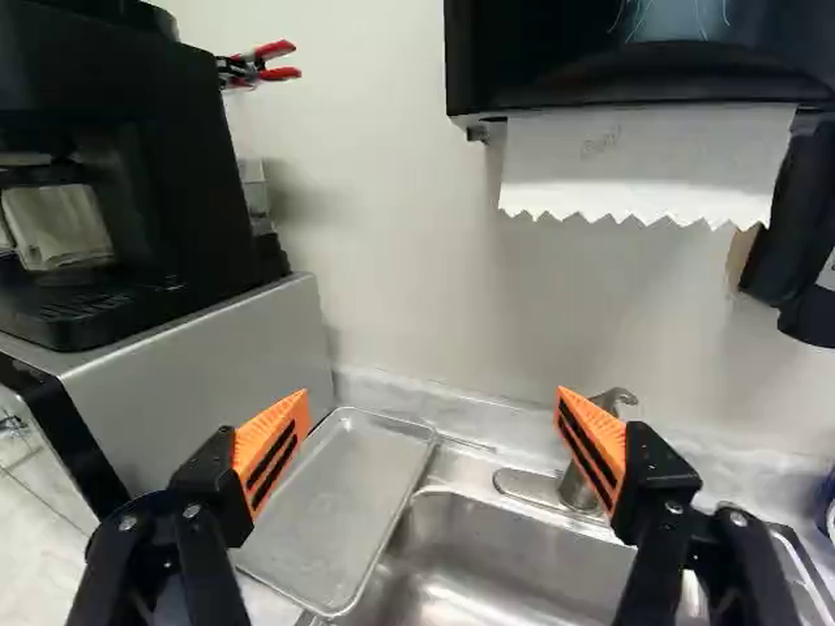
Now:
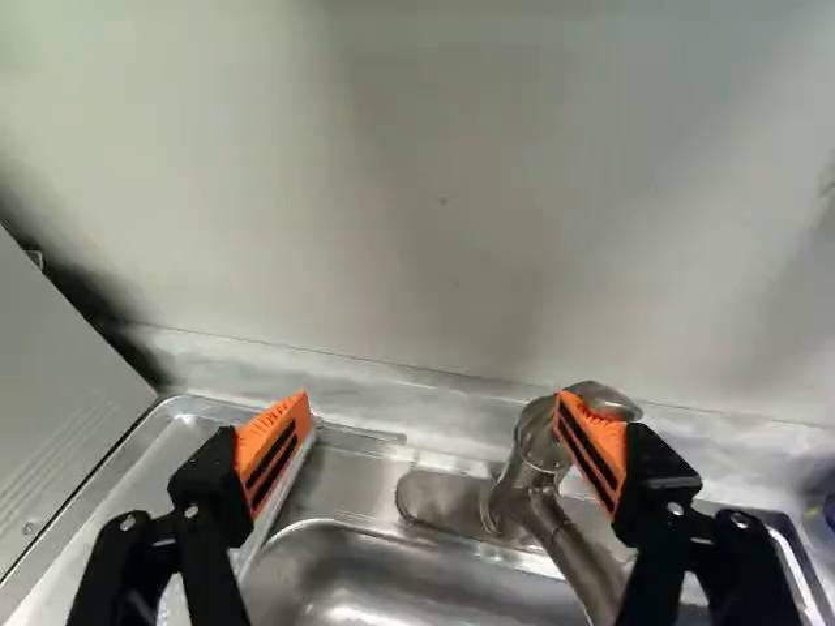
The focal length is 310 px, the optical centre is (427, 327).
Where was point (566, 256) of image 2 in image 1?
[601, 326]
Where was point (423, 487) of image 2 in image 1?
[512, 476]
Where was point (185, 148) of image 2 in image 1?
[417, 268]
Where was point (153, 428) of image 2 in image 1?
[330, 425]
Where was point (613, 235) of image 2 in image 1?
[625, 316]
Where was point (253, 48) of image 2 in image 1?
[465, 236]
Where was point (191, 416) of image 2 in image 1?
[351, 422]
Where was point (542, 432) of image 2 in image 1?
hidden
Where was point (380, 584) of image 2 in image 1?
[472, 567]
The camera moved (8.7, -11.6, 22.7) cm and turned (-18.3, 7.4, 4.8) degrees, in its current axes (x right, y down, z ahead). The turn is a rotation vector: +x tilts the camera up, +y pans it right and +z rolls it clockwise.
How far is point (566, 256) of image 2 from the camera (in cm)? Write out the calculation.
Match in image 1: (601, 326)
Lens distortion: small
Corrected for the turn = (601, 326) rotated by (18.3, -7.4, -4.8) degrees = (555, 213)
Shift in y = 213 - 256 = -43 px
Pixels from centre = 213 - 327 = -114 px
Depth = (focal length * move down - pixels from centre * move ahead) / shift = (310 * (-11.6) - (-114) * 22.7) / (-43) = (-3596 - (-2587.8)) / (-43) = -1008.2 / (-43) = 23.4 cm
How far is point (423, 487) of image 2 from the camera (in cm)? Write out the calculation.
Match in image 1: (512, 476)
Lens distortion: small
Corrected for the turn = (512, 476) rotated by (18.3, -7.4, -4.8) degrees = (471, 360)
Shift in y = 360 - 487 = -127 px
Pixels from centre = 360 - 327 = 33 px
Depth = (focal length * move down - pixels from centre * move ahead) / shift = (310 * (-11.6) - 33 * 22.7) / (-127) = (-3596 - 749.1) / (-127) = -4345.1 / (-127) = 34.2 cm
